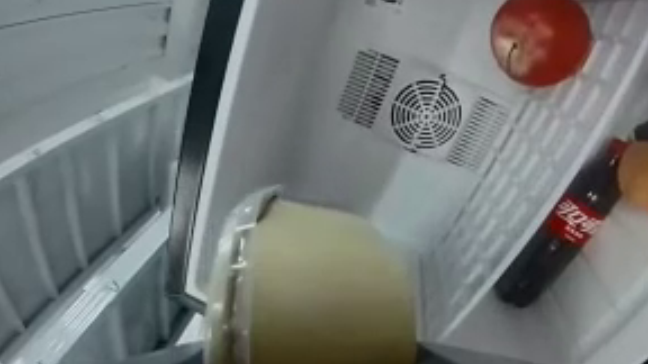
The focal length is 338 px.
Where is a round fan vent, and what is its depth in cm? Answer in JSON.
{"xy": [426, 117], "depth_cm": 37.2}
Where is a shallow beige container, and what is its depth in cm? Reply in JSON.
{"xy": [318, 363], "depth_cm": 7.3}
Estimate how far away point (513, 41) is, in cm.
23.3
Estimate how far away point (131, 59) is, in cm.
230.5
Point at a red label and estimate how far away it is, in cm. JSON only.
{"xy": [568, 221], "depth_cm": 33.6}
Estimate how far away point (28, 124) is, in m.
1.46
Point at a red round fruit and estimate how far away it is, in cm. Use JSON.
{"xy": [543, 34], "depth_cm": 21.4}
